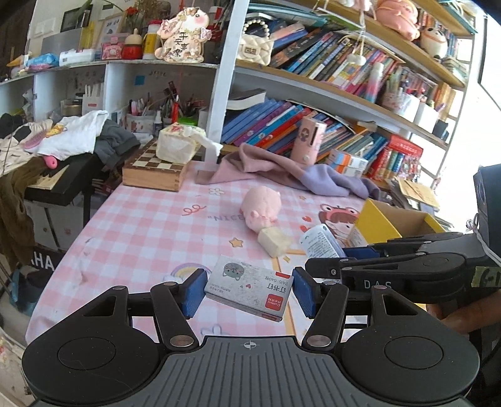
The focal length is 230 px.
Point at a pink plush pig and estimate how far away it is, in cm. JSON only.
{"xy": [261, 204], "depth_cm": 44.6}
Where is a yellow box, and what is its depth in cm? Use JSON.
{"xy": [379, 222], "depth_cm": 41.2}
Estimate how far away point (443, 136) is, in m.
0.674
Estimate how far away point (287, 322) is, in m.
0.310
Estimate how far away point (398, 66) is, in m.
0.626
